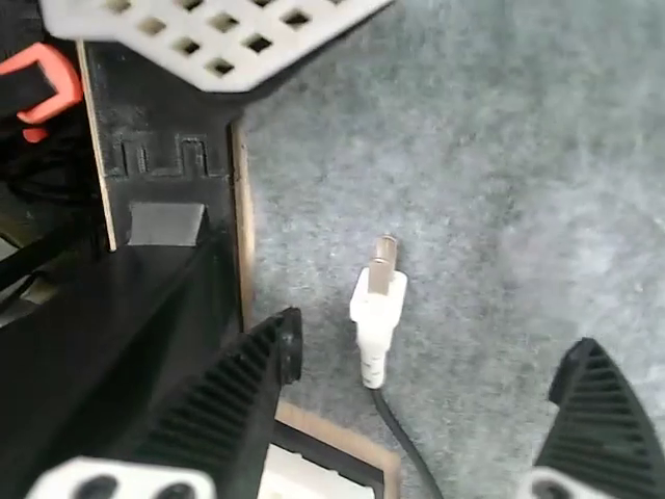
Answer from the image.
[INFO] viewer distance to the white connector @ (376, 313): 14.2 centimeters
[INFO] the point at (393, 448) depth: 17.8 centimeters
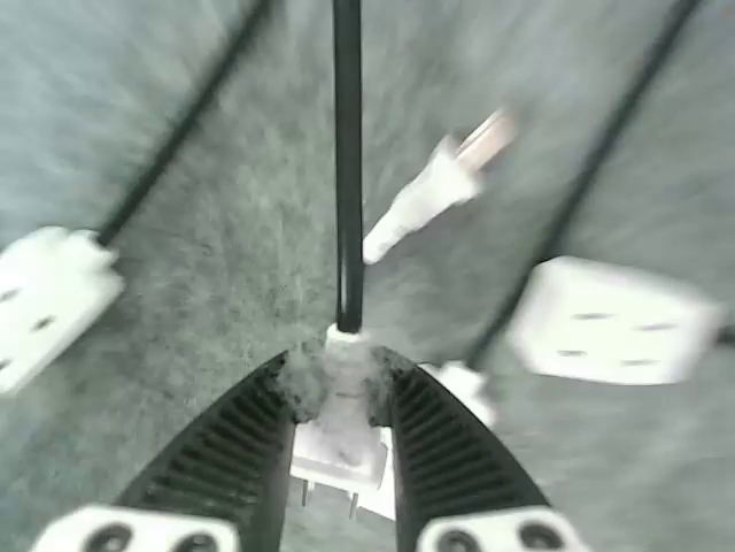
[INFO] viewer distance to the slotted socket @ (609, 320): 13.9 centimeters
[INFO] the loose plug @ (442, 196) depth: 13.3 centimeters
